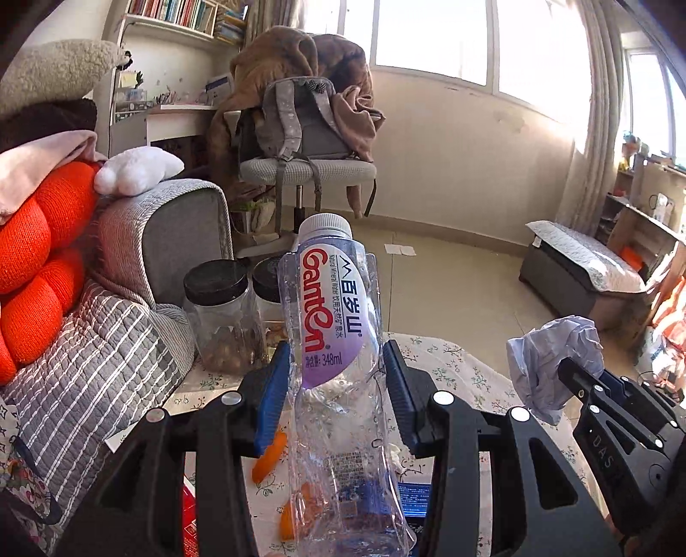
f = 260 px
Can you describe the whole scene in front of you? I'm in a bright, cluttered room with large windows, looking over a surface covered with a floral cloth. A clear plastic bottle is between the jaws in front of me, and another gripper on the right has a crumpled piece of white paper at its tip. Around the room are a loaded office chair, jars with black lids, soft cushions and shelves of books.
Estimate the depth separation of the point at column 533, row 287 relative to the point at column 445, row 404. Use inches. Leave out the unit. 44.5
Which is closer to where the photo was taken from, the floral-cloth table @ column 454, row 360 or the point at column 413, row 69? floral-cloth table @ column 454, row 360
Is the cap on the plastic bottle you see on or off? On, so it's closed
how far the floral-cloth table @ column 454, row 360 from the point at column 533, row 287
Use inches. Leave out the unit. 47.1
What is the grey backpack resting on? The grey backpack is on the office chair.
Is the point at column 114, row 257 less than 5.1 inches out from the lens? No
